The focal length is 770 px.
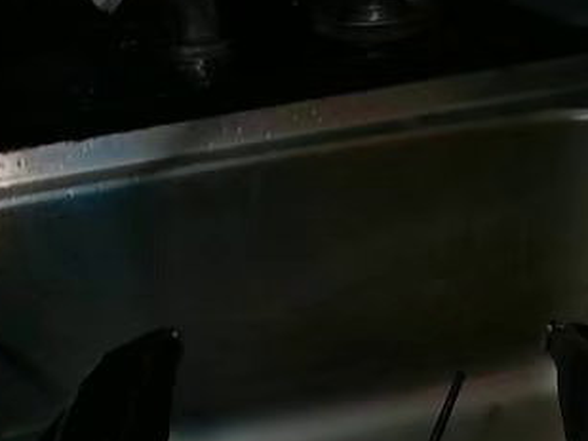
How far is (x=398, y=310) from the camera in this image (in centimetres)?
44.6

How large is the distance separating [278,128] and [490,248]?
138mm

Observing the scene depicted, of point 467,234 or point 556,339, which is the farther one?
point 467,234

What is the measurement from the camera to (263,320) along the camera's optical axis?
0.44 metres

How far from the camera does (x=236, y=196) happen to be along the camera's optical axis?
400 mm

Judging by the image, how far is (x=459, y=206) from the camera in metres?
0.42

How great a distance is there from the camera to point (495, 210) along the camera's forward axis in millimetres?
419

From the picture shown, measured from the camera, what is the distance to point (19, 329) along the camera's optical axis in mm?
420

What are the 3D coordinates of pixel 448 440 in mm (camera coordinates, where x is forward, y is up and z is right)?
(458, -131, 93)

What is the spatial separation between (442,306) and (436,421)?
69 millimetres

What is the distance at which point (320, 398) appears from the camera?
47.3 centimetres

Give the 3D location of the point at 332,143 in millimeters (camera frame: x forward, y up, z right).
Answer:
(396, 41, 20)

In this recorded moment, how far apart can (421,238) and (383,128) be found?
66 millimetres

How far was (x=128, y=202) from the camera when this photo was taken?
15.54 inches

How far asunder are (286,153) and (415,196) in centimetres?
7.4

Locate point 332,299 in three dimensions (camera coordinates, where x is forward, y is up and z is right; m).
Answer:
(0.436, -0.044, 0.022)

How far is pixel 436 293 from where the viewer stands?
44.2 centimetres

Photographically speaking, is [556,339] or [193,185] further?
[193,185]

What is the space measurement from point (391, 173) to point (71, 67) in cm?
19.7

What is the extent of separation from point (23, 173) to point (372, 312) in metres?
0.20
